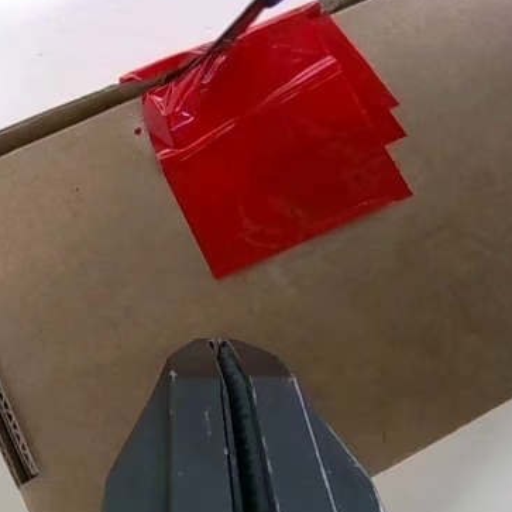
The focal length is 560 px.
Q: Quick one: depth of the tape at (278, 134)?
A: 5 inches or so.
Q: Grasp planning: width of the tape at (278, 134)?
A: Something like 2 inches.
